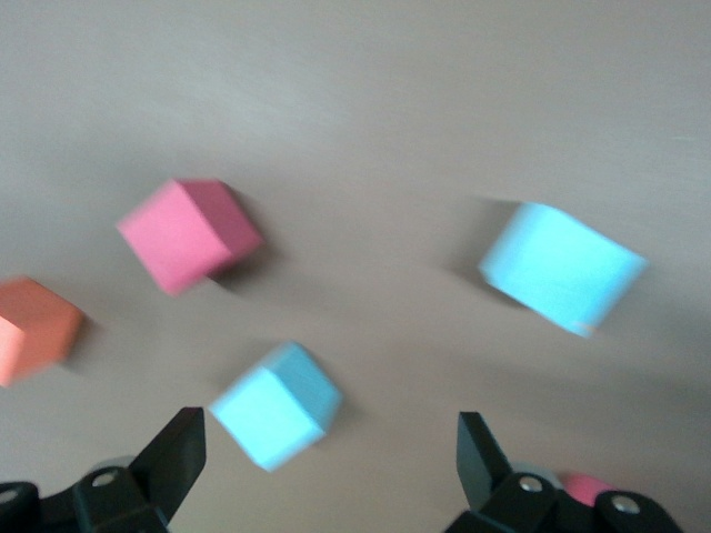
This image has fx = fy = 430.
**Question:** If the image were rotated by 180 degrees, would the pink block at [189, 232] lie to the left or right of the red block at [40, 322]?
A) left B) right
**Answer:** A)

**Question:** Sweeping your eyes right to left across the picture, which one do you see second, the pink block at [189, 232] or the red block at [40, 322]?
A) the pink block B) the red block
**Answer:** B)

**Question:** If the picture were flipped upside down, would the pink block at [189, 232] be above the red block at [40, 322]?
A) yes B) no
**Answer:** B)

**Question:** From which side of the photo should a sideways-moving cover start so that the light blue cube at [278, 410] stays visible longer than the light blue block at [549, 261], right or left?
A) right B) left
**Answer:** A)

